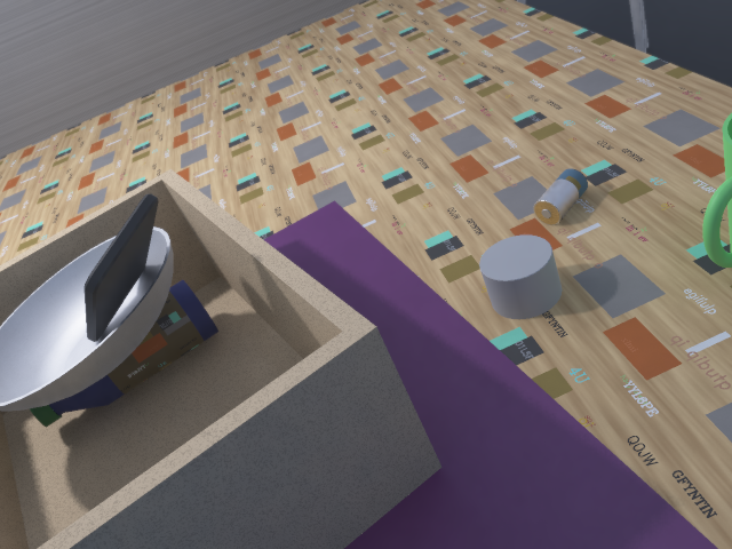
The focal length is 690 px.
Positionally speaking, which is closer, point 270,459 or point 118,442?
point 270,459

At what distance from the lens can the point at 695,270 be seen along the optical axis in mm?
482

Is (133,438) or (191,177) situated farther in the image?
(191,177)

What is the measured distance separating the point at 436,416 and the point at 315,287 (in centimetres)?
12.6

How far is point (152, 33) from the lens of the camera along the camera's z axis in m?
1.38

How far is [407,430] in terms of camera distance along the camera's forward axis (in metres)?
0.40

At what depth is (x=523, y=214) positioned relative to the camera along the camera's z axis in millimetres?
615

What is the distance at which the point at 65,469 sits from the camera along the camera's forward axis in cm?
55.5

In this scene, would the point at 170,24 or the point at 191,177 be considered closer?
the point at 191,177

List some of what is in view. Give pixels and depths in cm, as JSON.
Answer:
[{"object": "bowl", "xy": [62, 335], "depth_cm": 59.3}, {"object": "phone", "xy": [119, 268], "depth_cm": 46.5}, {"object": "cylinder", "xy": [520, 277], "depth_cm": 48.5}, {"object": "battery", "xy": [561, 197], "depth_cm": 57.4}]

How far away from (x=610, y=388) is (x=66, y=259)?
0.47 metres

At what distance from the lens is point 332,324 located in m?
0.38

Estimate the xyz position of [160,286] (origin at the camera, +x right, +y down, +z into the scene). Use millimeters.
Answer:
(-146, 9, 501)

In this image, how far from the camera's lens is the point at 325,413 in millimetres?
365

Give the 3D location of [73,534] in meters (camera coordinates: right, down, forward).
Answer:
(-0.133, 0.118, 0.322)

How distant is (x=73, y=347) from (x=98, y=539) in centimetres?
28.8

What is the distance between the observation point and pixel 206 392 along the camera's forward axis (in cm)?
56.8

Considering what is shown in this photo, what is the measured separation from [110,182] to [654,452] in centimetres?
92.1
